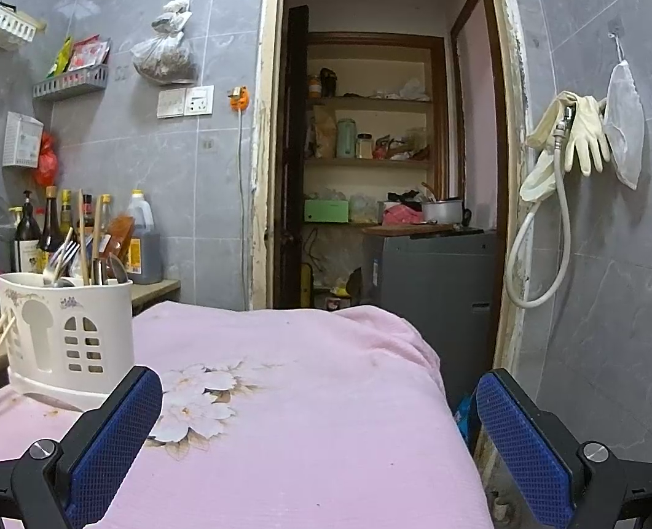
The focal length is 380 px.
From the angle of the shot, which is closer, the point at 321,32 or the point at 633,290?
the point at 633,290

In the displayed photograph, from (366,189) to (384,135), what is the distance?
1.222 ft

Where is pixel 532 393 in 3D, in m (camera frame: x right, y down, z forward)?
(0.632, 0.395, 0.983)

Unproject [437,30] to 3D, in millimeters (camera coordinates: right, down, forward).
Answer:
(720, -1477, 1987)

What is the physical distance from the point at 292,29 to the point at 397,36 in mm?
717

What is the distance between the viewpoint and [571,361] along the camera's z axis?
815 millimetres

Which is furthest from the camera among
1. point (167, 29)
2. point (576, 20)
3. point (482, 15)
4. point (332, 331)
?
point (482, 15)

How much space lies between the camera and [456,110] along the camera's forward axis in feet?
6.450

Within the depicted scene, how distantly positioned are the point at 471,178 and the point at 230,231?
1.400m

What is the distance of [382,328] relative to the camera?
1.910ft

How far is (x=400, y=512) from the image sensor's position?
0.689ft

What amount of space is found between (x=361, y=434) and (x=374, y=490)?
0.254 ft

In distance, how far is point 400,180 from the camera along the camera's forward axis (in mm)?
2255

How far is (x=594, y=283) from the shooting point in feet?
2.429

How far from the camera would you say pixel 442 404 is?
0.366 metres

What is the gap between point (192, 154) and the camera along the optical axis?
3.173 ft

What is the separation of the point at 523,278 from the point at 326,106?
5.605 feet

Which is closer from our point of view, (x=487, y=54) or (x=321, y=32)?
(x=487, y=54)

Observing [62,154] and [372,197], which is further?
[372,197]

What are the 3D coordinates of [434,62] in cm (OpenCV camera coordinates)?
(67.9, -124.7, 204.0)

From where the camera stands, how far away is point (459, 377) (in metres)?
1.379

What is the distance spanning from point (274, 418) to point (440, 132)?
6.950 ft

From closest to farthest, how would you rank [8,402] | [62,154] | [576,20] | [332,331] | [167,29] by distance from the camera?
[8,402], [332,331], [576,20], [167,29], [62,154]
